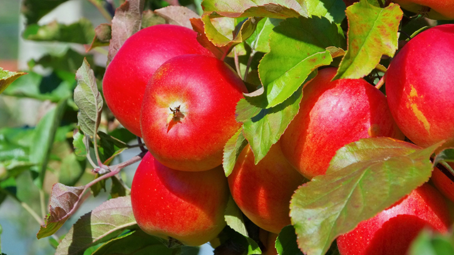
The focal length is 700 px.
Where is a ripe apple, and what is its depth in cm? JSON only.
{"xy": [334, 121], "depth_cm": 46.6}
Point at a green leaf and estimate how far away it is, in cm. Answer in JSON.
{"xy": [254, 0], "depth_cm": 48.9}
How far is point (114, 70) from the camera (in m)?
0.562
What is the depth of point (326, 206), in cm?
40.5
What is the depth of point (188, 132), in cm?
49.3
